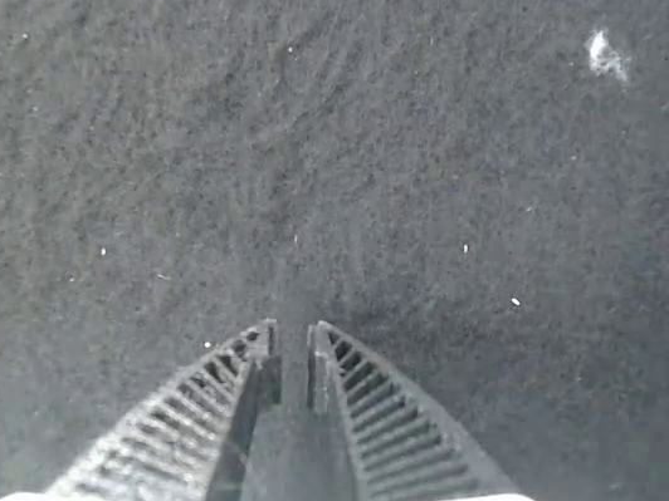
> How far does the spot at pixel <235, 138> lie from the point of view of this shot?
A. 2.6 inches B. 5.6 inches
B
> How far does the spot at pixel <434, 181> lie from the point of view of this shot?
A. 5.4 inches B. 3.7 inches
A
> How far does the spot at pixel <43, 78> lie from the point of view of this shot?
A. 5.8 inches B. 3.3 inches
A
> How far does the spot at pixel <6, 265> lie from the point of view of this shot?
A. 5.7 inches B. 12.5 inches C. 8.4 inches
A
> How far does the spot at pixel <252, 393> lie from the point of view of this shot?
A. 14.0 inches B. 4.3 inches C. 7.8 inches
B
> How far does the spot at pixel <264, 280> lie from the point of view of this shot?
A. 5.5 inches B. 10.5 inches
A
